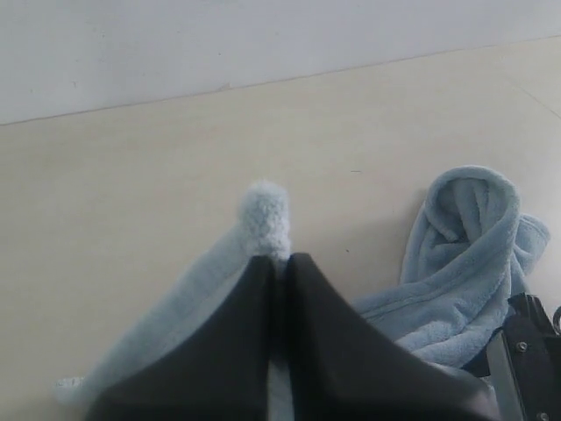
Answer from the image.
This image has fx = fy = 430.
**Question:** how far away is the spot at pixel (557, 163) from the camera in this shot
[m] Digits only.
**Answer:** 0.714

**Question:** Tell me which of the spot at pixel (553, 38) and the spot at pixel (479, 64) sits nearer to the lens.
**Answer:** spot at pixel (479, 64)

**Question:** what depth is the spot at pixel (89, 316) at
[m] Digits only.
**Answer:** 0.427

